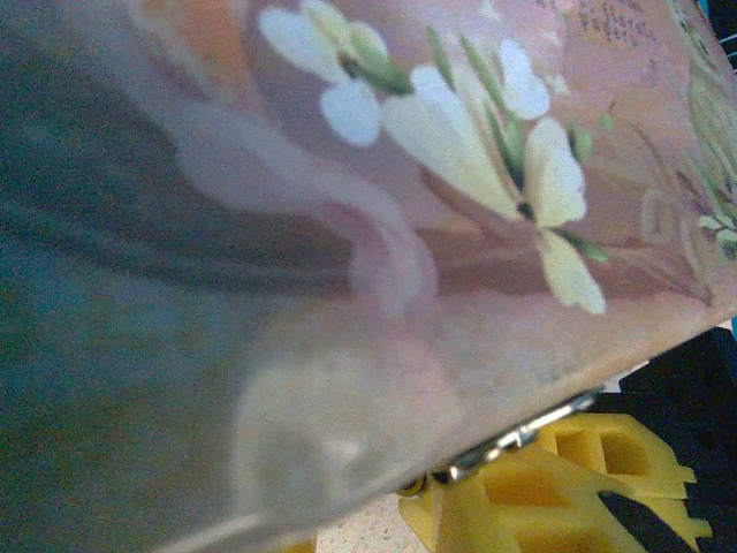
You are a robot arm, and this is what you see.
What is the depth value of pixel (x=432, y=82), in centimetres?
7.3 centimetres

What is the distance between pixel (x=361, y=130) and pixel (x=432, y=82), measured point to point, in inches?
0.7 inches

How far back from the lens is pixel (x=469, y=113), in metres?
0.076 metres

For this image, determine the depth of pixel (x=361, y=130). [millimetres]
65 millimetres

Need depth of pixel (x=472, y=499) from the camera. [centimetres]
6.1 centimetres

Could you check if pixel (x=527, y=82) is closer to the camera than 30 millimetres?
no

